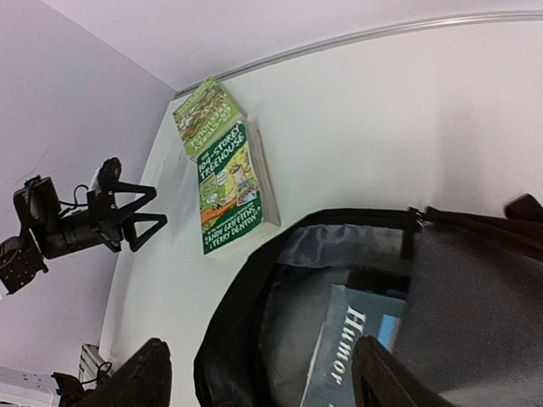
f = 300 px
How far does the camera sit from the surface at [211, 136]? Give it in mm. Roughly 530 mm from the viewpoint.
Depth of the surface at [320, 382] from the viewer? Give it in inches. The camera is 9.4 in from the surface at [320, 382].
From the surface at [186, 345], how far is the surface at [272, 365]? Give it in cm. Estimated: 19.0 cm.
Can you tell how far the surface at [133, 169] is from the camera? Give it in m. Roughly 0.714 m.
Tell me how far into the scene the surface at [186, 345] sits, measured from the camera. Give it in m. Looks like 0.435 m.
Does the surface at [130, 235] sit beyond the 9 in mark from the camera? yes
